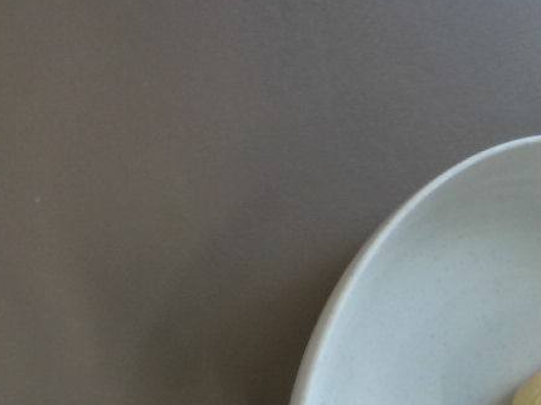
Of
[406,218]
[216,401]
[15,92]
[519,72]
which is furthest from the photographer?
[519,72]

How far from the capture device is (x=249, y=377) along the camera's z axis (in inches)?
8.72

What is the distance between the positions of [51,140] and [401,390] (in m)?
0.146

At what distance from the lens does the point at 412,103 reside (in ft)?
0.863

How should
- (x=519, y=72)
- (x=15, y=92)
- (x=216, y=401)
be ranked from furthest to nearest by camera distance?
1. (x=519, y=72)
2. (x=216, y=401)
3. (x=15, y=92)

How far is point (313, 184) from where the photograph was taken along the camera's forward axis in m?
0.240

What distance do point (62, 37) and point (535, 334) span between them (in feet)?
0.663

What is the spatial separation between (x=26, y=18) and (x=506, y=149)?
0.555ft

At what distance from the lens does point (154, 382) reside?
0.207 meters

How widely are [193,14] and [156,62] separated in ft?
0.084

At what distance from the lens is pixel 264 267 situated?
8.96 inches

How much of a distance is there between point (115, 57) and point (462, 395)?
0.172 metres

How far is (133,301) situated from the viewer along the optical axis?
206mm

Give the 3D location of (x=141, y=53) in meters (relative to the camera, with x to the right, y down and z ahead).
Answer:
(-0.049, -0.057, 0.214)

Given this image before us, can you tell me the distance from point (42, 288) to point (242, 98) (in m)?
0.105

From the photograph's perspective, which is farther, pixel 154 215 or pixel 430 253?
pixel 154 215

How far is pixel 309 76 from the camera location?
0.242 metres

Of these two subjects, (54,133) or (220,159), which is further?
(220,159)

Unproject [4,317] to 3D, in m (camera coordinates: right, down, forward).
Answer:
(-0.090, 0.039, 0.189)

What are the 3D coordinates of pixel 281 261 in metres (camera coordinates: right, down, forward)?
(0.004, 0.024, 0.231)

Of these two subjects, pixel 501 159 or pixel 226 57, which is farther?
pixel 226 57

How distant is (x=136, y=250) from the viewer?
8.18 inches

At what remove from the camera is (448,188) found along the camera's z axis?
181mm
